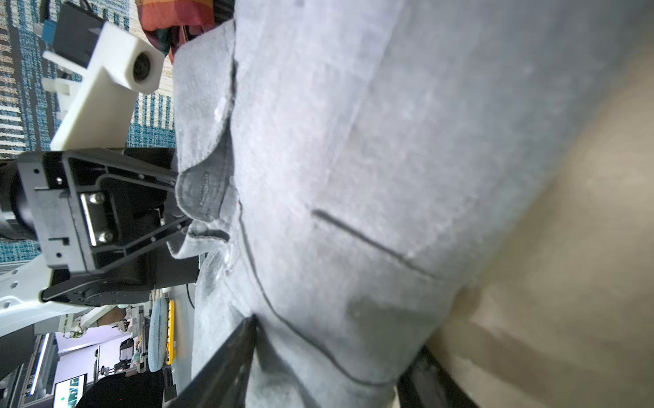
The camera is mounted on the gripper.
Of the spot at pixel (461, 343) and the spot at pixel (81, 68), the one with the larger depth is the spot at pixel (81, 68).
Weighing the spot at pixel (197, 50) against the spot at pixel (426, 390) for camera distance, the nearer is the spot at pixel (426, 390).
Relative to the camera, the spot at pixel (259, 111) sits at a depth of 72 mm.
The spot at pixel (487, 271) sits 71 mm from the camera.
